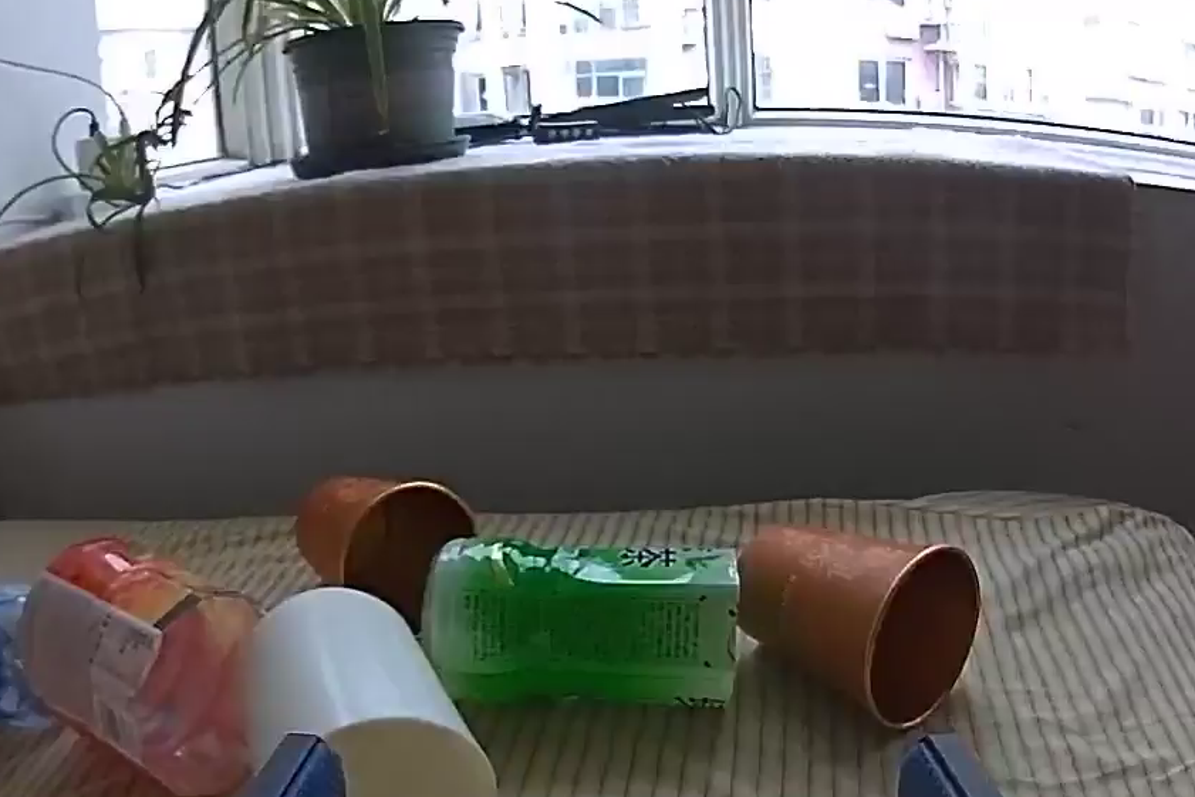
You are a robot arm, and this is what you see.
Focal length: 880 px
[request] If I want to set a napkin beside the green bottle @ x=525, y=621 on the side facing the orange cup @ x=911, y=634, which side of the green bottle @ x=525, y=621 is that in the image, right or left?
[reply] right
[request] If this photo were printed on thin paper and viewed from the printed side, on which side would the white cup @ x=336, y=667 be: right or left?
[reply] left
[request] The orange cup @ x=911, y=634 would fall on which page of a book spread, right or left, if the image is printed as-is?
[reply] right
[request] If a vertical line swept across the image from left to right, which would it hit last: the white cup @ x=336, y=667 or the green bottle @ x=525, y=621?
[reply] the green bottle
